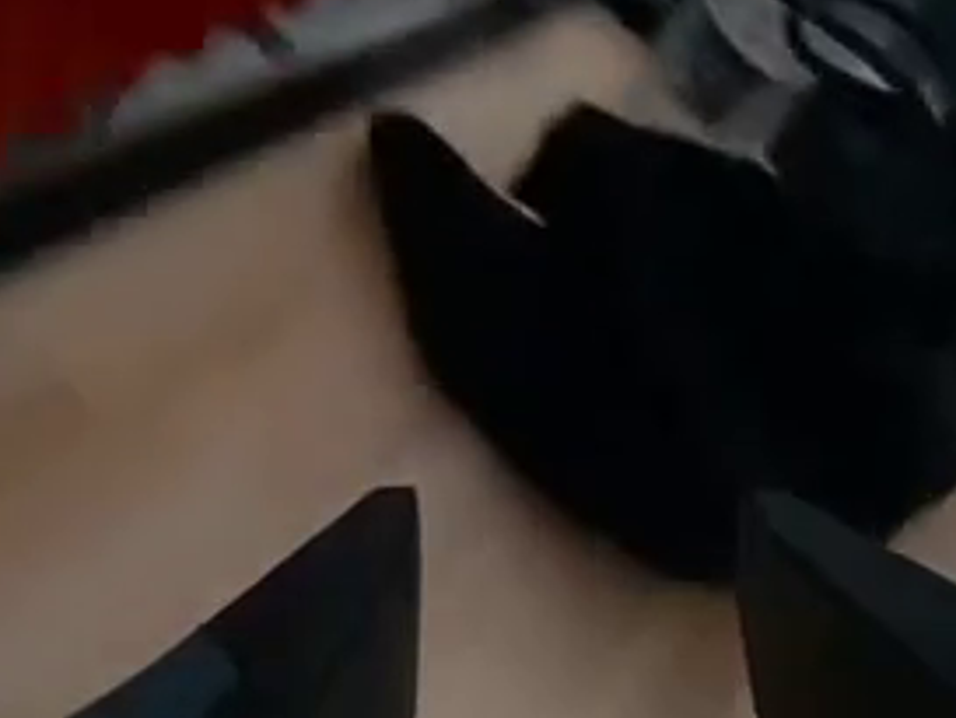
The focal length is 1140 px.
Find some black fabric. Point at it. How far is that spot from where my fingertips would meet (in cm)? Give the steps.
Where the fingertips would meet: pixel (597, 552), depth ~ 11.0 cm
Black fabric: pixel (667, 341), depth ~ 40.8 cm
Forward = object depth - fingertip depth = 40.8 - 11.0 = 29.8 cm
Right of the fingertips ~ 5.2 cm
Down from the fingertips ~ -2.4 cm
Total distance = sqrt(forward**2 + right**2 + down**2) = sqrt(29.8**2 + 5.2**2 + (-2.4)**2) = 30.3 cm
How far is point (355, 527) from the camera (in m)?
0.096
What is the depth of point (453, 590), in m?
0.379
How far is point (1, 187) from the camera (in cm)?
39.7
